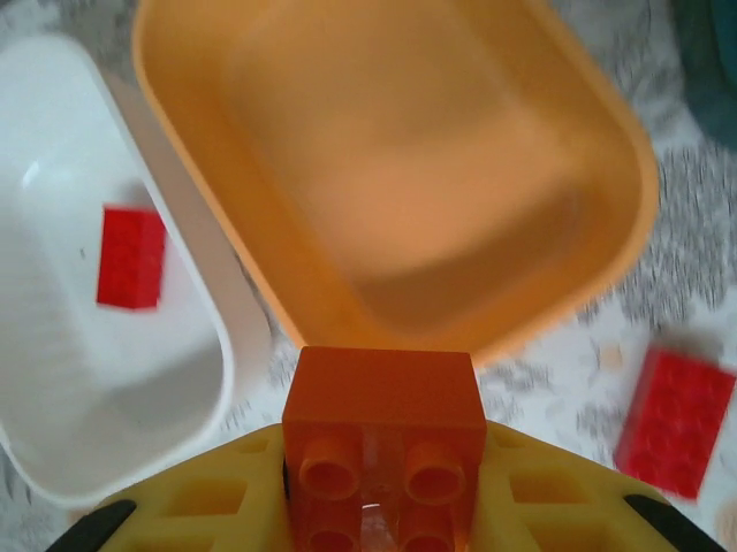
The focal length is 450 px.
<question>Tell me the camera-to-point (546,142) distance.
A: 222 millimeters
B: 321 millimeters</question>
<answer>A</answer>
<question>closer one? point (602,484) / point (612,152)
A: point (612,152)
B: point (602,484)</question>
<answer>B</answer>
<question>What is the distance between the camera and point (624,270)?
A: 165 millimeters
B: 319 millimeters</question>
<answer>A</answer>
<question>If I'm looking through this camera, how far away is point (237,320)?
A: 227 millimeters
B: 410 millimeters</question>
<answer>A</answer>
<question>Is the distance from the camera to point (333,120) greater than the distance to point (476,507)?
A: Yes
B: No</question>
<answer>A</answer>
